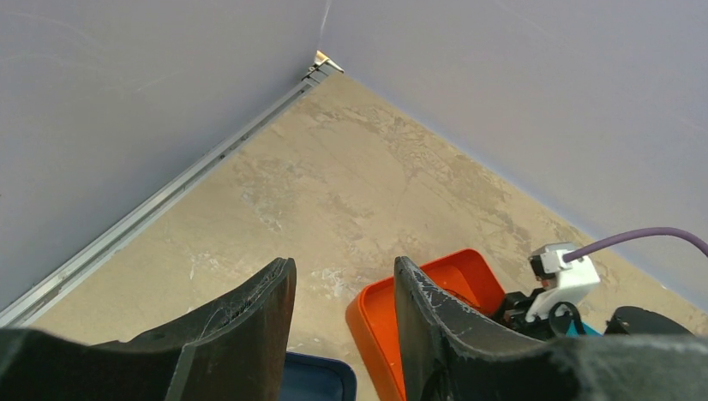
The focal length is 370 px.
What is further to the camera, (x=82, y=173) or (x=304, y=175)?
(x=304, y=175)

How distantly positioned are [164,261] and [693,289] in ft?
2.70

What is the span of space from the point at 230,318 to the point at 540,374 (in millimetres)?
67

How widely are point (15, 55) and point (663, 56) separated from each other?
2.114 ft

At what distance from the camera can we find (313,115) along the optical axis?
60.1 cm

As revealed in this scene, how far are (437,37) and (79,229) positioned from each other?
1.771 feet

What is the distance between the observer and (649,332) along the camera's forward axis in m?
0.26

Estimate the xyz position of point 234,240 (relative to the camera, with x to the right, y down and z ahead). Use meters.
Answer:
(-0.146, 0.049, 0.452)

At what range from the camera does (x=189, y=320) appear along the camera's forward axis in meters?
0.08

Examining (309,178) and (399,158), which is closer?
(309,178)

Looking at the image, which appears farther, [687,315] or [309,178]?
[687,315]

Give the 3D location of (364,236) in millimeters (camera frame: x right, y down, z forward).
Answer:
(15, 49, 507)

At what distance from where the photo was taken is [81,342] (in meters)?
0.36

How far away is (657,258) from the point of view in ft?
2.00

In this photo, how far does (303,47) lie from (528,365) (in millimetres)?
670

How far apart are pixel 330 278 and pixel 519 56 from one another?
1.340ft

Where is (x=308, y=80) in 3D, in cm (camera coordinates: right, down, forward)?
(-8.2, -21.6, 66.4)

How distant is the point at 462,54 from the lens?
1.841ft

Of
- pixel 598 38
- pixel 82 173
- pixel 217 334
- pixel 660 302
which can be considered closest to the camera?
pixel 217 334

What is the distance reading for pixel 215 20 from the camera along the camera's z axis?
41.5 cm

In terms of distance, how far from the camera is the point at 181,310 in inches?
15.50

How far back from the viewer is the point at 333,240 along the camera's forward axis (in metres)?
0.49

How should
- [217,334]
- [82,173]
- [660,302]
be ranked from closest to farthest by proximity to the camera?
[217,334] → [82,173] → [660,302]
